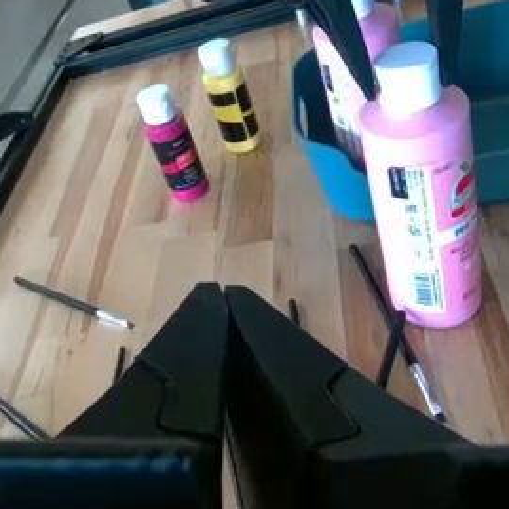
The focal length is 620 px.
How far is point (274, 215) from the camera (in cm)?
47.3
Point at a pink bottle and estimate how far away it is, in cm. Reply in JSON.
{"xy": [416, 116], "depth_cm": 27.1}
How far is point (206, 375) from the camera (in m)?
0.07
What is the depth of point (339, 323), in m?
0.38
